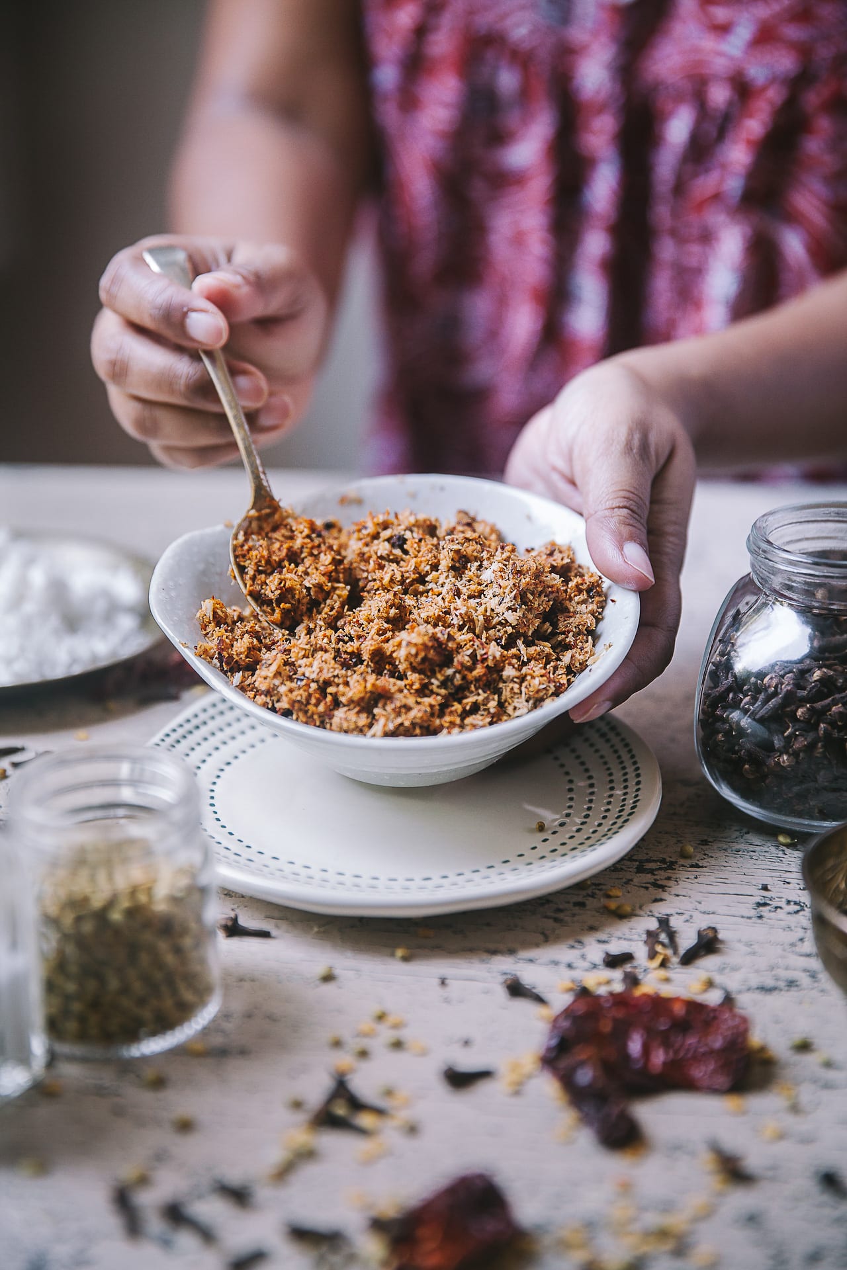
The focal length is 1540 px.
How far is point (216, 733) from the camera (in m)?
0.568
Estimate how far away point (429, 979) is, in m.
0.463
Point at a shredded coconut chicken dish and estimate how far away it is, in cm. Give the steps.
Location: (403, 622)
Edge pixels: (201, 622), (601, 615)
Apparent size = √((601 - 201)² + (622 - 615)²) = 400 px
Real size ≈ 13.5 cm
Depth = focal length · real size / apparent size = 1540 · 13.5 / 400 = 52.0 cm
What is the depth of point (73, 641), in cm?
62.6
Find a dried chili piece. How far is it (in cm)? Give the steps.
Location: (642, 1053)
Edge pixels: (548, 1068), (746, 1038)
Apparent size = √((746 - 548)² + (1068 - 1038)²) = 200 px
Real size ≈ 5.6 cm
Depth = focal length · real size / apparent size = 1540 · 5.6 / 200 = 43.1 cm
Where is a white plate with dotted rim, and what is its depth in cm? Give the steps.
Location: (410, 827)
Edge pixels: (204, 815), (650, 823)
Apparent size = √((650 - 204)² + (823 - 815)²) = 446 px
Real size ≈ 14.8 cm
Depth = focal length · real size / apparent size = 1540 · 14.8 / 446 = 51.1 cm
